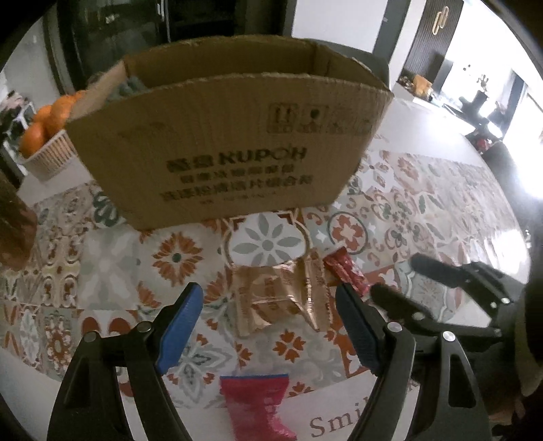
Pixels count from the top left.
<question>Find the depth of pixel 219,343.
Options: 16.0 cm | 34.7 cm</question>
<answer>16.0 cm</answer>
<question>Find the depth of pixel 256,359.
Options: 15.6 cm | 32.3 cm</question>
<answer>15.6 cm</answer>
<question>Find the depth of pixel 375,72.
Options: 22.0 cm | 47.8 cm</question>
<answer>47.8 cm</answer>
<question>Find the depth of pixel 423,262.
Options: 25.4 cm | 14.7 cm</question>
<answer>14.7 cm</answer>
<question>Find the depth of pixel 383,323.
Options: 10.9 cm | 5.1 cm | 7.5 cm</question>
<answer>7.5 cm</answer>
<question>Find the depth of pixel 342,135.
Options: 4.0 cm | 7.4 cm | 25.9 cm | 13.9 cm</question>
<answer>13.9 cm</answer>
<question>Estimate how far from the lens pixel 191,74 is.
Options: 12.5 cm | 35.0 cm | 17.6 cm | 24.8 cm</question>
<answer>17.6 cm</answer>
